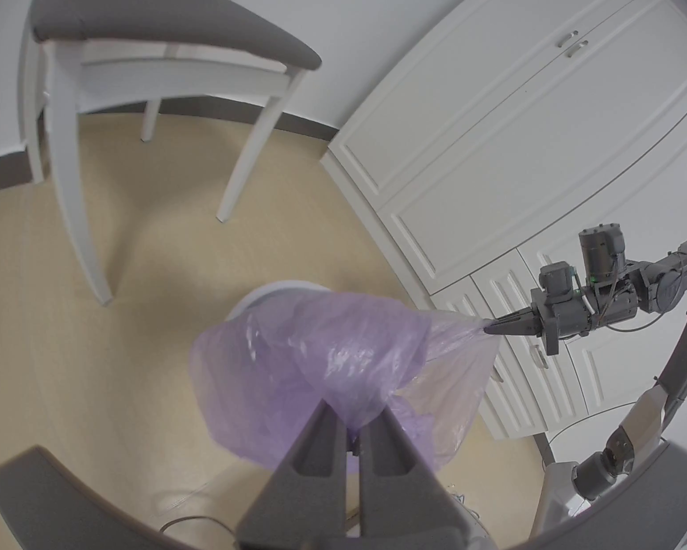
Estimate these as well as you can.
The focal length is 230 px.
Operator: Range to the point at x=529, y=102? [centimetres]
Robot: about 46.8 centimetres
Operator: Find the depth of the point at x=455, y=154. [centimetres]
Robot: about 66.6 centimetres
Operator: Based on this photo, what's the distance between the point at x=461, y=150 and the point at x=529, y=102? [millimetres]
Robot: about 280 millimetres
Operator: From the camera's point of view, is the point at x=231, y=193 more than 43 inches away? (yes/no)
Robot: no
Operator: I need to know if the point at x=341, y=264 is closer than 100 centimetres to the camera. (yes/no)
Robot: yes
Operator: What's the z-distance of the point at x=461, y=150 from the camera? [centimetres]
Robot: about 65.0 centimetres
